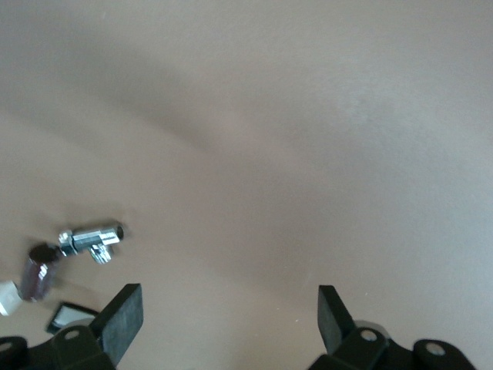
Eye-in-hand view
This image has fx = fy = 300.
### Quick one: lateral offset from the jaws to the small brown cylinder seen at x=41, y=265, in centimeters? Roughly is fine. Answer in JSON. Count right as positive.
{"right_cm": -20}

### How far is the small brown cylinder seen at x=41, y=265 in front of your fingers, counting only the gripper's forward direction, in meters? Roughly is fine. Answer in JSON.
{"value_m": 0.13}

